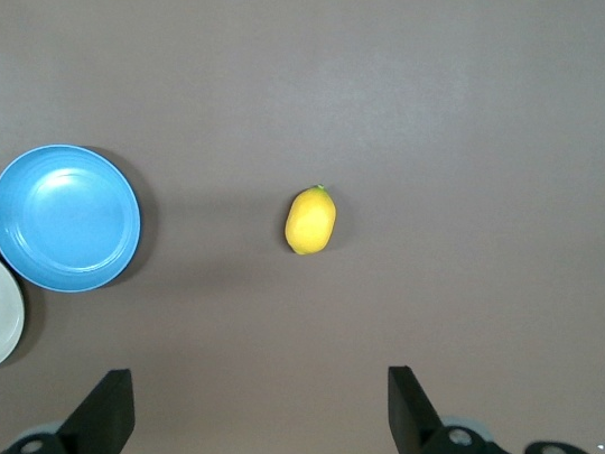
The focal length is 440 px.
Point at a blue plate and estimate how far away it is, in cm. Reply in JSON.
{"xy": [65, 219], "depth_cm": 59.2}
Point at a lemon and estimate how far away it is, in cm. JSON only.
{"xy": [312, 216], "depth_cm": 54.4}
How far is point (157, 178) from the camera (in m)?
0.594
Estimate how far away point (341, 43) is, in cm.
56.9
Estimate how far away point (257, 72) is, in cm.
57.4
